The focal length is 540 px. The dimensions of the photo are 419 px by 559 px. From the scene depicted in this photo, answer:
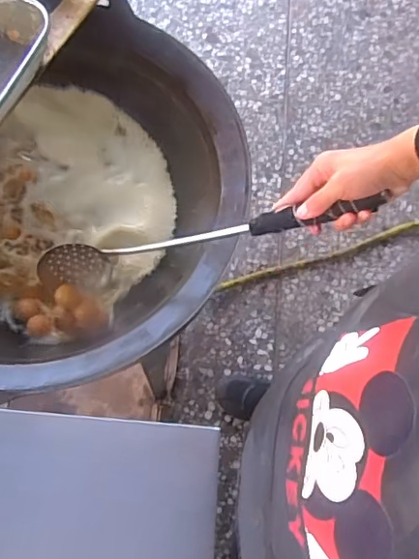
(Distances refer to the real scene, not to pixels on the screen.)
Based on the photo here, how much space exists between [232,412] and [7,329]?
638 millimetres

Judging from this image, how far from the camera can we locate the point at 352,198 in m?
0.527

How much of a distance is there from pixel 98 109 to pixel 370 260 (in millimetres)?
854

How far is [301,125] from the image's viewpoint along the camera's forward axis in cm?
157.0

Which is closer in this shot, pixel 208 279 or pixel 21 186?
pixel 208 279

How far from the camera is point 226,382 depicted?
131.2 centimetres

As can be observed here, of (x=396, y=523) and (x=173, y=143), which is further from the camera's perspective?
(x=173, y=143)

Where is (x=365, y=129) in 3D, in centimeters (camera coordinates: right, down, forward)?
(44.7, -43.9, 157.9)

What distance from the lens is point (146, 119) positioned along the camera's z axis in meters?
0.901

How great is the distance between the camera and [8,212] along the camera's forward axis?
2.882ft

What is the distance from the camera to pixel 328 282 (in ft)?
4.698

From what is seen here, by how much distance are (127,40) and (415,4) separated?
50.09 inches

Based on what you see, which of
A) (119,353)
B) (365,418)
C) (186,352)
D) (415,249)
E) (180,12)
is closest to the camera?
(365,418)

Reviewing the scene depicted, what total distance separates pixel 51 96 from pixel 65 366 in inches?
20.04

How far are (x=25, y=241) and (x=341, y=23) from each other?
4.289 feet

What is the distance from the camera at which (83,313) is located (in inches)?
30.61

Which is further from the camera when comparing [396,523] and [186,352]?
[186,352]

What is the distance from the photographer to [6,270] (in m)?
0.858

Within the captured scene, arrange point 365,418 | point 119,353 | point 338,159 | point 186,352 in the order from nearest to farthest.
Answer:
1. point 365,418
2. point 338,159
3. point 119,353
4. point 186,352

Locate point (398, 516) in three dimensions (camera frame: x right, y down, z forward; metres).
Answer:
(0.079, 0.100, 0.240)

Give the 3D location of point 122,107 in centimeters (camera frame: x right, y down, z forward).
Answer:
(-15.4, -30.2, 91.9)

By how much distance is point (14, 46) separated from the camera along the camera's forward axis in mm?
775

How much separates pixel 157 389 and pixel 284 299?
1.306 feet
